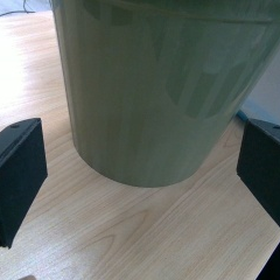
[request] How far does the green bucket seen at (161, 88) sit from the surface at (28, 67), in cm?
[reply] I'd say 29 centimetres.
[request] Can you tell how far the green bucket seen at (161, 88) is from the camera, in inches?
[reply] About 7 inches from the camera.
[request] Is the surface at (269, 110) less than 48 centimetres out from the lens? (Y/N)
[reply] Y.
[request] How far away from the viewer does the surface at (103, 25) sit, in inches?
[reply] Close to 6 inches.
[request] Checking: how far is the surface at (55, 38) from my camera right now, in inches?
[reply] Looks like 18 inches.
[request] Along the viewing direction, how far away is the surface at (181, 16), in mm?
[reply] Depth: 130 millimetres.
